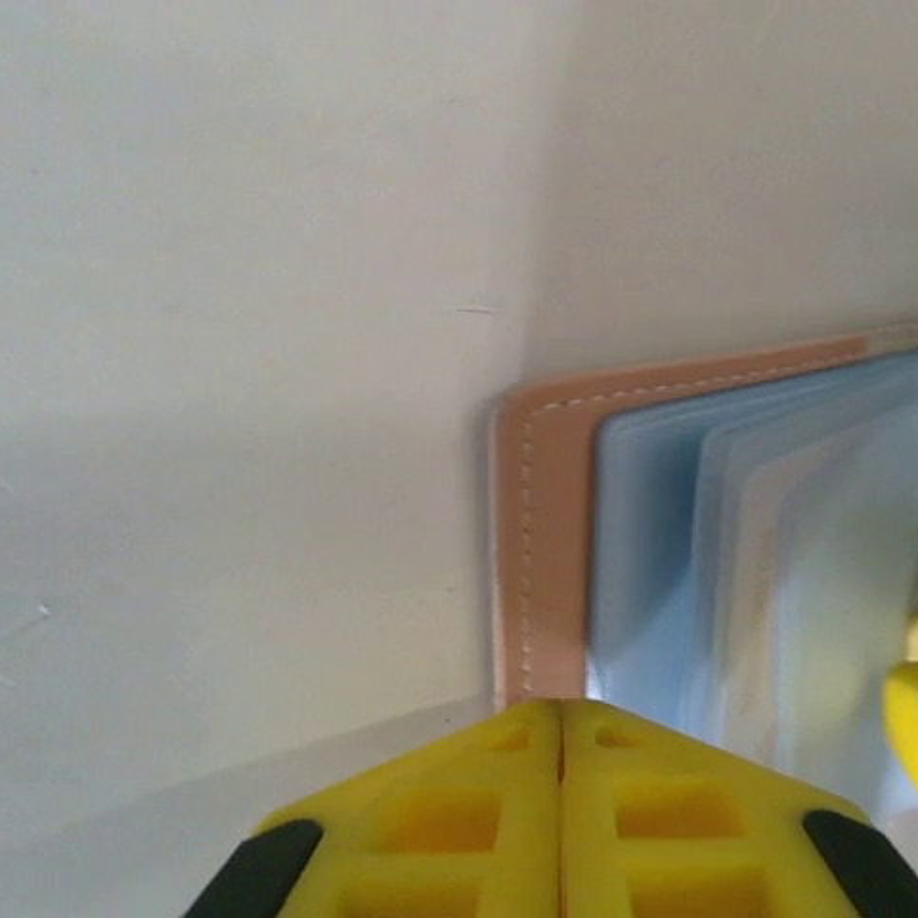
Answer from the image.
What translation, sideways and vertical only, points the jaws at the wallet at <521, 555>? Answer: left 0.005 meters, up 0.022 meters
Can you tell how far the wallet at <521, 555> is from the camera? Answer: ~0.090 meters
